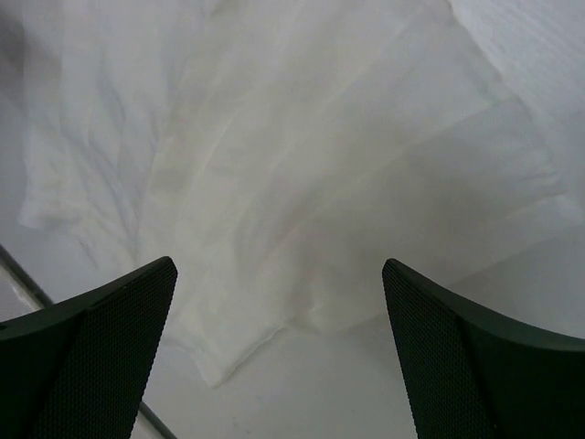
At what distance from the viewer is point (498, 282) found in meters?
0.230

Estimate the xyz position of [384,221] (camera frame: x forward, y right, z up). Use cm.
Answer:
(25.0, 6.4, 0.2)

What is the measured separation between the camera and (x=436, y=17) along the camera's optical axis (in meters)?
0.204

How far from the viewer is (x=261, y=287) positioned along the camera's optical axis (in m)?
0.315

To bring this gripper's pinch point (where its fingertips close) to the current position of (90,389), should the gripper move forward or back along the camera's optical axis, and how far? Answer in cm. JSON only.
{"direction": "back", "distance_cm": 6.2}

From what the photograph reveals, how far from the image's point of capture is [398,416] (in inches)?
11.56

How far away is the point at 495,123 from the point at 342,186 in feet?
0.331

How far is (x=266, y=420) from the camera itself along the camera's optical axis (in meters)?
0.365

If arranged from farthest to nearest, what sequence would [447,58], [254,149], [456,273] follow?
[254,149] > [456,273] > [447,58]

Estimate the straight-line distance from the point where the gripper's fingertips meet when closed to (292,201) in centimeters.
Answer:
12.8

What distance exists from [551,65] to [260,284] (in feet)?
0.817

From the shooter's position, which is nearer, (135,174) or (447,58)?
(447,58)

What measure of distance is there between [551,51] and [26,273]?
2.016 ft

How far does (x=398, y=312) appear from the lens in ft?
0.422

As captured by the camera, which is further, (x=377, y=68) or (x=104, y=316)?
(x=377, y=68)

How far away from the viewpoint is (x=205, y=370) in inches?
15.11

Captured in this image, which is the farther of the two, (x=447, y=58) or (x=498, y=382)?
(x=447, y=58)

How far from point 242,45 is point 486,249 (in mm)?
213

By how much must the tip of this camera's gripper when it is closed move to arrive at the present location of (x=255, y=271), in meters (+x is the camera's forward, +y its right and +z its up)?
(0.162, -0.026, -0.023)

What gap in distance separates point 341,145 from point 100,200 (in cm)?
27.4

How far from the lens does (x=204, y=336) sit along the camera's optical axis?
0.363 meters

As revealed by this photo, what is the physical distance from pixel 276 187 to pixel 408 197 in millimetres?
97

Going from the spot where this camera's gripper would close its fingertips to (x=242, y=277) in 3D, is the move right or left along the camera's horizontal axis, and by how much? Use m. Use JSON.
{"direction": "left", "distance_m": 0.038}

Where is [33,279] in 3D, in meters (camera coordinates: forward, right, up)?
(0.493, -0.361, -0.076)

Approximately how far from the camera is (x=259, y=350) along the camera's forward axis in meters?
0.341

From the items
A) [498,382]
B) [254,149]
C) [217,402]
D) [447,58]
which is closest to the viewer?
[498,382]

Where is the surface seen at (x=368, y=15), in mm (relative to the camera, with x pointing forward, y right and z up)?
(219, 47, 129)
